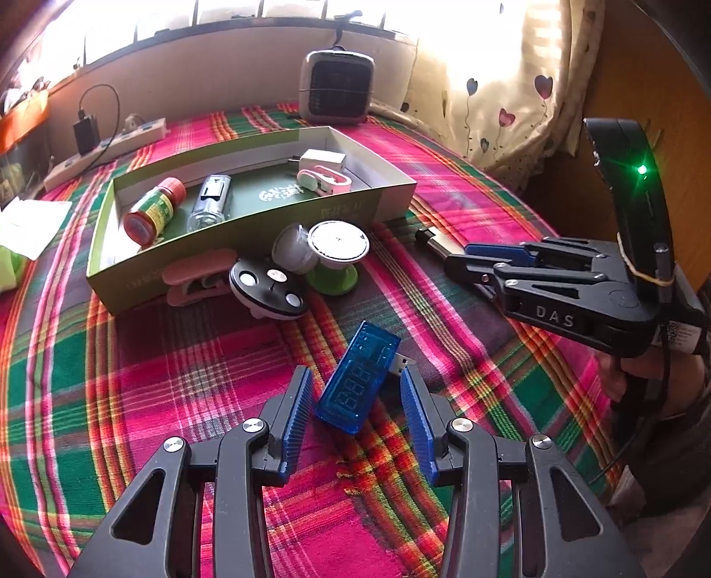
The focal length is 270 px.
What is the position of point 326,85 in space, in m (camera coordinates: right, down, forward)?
(-0.044, -0.339, 0.328)

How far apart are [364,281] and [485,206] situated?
0.21 m

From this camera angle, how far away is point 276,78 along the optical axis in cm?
43.0

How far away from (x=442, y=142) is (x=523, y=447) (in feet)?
2.13

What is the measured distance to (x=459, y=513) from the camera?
0.04 meters

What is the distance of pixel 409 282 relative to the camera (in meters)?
0.18

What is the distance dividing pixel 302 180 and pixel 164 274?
0.497ft

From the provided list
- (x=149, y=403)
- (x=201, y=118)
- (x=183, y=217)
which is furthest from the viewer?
(x=201, y=118)

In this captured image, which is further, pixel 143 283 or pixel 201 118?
pixel 201 118

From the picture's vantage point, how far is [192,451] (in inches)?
2.57

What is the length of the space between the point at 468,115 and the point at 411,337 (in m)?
0.59

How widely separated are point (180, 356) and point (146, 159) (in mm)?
319

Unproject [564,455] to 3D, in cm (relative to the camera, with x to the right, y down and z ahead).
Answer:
(6.2, 4.5, 5.3)

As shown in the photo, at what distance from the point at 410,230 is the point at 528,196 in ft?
2.93

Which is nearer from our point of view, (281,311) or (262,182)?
(281,311)

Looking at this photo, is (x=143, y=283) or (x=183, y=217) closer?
(x=143, y=283)

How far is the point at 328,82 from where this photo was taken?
1.066 ft

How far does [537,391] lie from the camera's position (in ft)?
0.47

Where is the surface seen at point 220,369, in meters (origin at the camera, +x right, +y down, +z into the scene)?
(-0.068, 0.034, 0.123)

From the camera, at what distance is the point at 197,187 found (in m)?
0.21

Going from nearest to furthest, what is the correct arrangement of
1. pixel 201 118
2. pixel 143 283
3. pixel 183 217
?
1. pixel 143 283
2. pixel 183 217
3. pixel 201 118

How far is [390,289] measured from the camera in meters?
0.17

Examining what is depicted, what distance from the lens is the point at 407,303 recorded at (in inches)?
6.69
